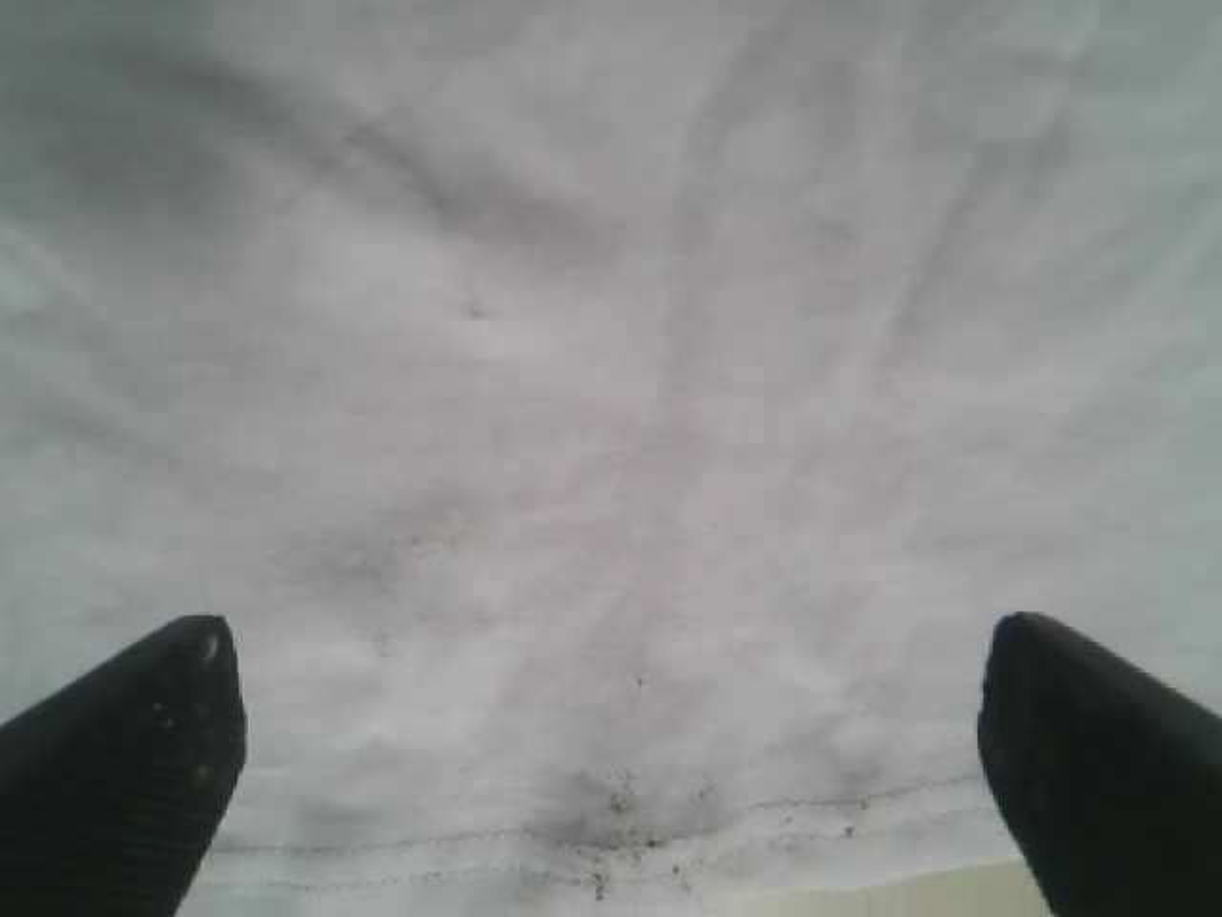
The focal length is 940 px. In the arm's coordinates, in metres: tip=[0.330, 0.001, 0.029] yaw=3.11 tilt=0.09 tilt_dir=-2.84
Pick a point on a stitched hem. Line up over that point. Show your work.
Stitched hem: at (575, 849)
Where the gripper would land: (594, 539)
Gap right in the picture ≈ -0.002 m
Gap up in the picture ≈ -0.063 m
Picture right, in the arm's axes = (cos(yaw), sin(yaw)) = (cos(3.11), sin(3.11)) = (-1.000, 0.032)
Picture up, in the arm's axes = (-sin(yaw), cos(yaw)) = (-0.032, -1.000)
Move = gap right × picture right + gap up × picture up = -0.002 × (-1.000, 0.032) + (-0.063) × (-0.032, -1.000) = (0.004, 0.063) m
Target = tip + move = (0.330, 0.001) + (0.004, 0.063) = (0.334, 0.064) m
Distance to move = √(0.004² + 0.063²) = 0.063 m
Lined up before moving (within 0.02 m)? 0.063 ≥ 0.02, so no
